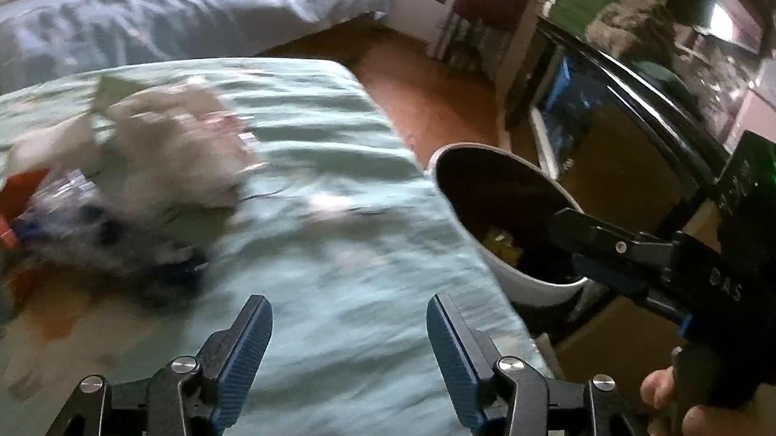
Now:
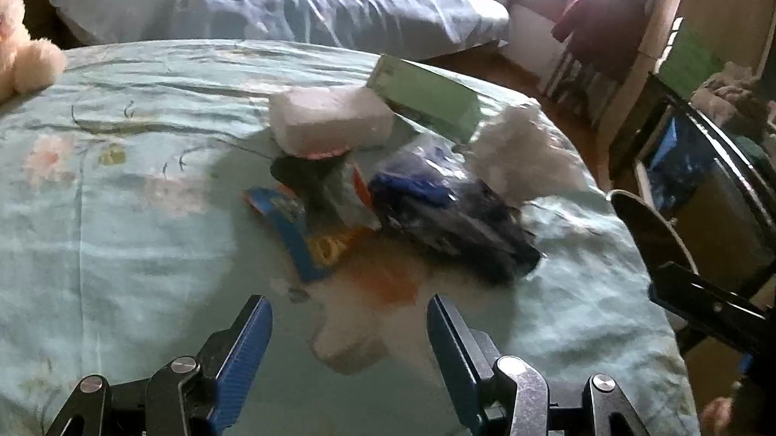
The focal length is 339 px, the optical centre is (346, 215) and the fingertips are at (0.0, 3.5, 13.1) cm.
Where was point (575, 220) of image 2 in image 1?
[331, 202]
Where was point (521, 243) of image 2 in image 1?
[151, 264]
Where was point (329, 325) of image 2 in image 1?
[12, 360]
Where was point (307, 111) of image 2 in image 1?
[20, 160]
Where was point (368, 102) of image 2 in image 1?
[75, 135]
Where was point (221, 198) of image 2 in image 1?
out of view
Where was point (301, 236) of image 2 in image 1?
out of view
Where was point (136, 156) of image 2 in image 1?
out of view
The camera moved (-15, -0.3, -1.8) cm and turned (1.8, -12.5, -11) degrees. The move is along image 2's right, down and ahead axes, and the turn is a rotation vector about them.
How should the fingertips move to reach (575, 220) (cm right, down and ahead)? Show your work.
Match in image 1: (331, 202)
Lens distortion: too large to triangulate
Depth ≈ 23.4 cm
Right of the camera ≈ 19.1 cm
Down from the camera ≈ 0.5 cm
From the fingertips = (right, down, depth) − fingertips = (19.1, 0.5, 23.4) − (0.0, 3.5, 13.1) = (19.1, -3.0, 10.3) cm
Between the fingers? no
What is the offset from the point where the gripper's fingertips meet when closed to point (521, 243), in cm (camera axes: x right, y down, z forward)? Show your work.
Match in image 1: (151, 264)
Lens distortion: too large to triangulate
Depth ≈ 16.2 cm
Right of the camera ≈ 9.3 cm
Down from the camera ≈ 1.5 cm
From the fingertips = (right, down, depth) − fingertips = (9.3, 1.5, 16.2) − (0.0, 3.5, 13.1) = (9.3, -2.0, 3.1) cm
Between the fingers? no
